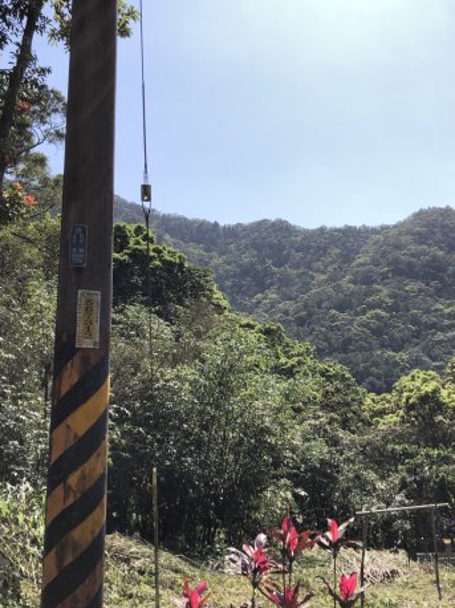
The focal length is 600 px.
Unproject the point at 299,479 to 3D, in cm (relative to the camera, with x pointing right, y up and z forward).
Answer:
(194, -477, 1610)

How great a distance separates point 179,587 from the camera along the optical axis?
8.66m

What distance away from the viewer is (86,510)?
2.26 metres

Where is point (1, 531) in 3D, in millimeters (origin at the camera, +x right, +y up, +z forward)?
(-2569, -2595, 6820)

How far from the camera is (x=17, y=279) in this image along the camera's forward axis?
1605 cm

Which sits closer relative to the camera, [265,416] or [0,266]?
[265,416]

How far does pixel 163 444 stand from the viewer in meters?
12.2

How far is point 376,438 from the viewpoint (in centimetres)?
2169

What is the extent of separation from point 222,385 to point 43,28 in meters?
7.82

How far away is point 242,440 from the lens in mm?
12708

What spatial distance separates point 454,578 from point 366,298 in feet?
173

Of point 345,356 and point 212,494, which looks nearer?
point 212,494

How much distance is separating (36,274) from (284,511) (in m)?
8.88

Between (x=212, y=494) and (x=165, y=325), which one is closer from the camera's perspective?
(x=212, y=494)

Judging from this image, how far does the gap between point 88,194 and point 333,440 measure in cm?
1812

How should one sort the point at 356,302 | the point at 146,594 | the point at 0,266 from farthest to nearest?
1. the point at 356,302
2. the point at 0,266
3. the point at 146,594

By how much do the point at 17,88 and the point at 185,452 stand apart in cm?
788

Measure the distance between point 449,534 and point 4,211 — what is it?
1942cm

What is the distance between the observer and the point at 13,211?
755 centimetres

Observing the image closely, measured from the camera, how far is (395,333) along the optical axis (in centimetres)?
5549

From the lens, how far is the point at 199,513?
12.5m

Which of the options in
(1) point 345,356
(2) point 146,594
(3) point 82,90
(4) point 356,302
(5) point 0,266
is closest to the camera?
(3) point 82,90

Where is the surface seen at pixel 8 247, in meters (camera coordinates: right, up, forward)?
(-5.98, 1.53, 16.67)
